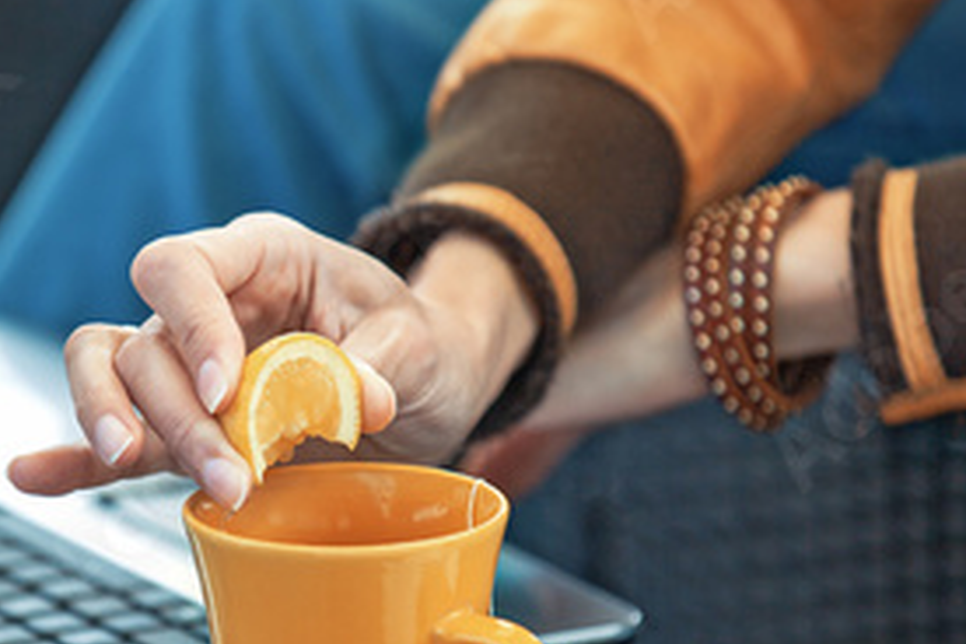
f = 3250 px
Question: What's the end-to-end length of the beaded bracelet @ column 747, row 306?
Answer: Looks like 7.6 cm.

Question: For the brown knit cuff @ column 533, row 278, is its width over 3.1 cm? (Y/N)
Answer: Y.

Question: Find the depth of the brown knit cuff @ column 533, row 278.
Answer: Around 101.6 cm.

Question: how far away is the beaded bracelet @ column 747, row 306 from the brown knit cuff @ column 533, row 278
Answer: About 7.5 cm.

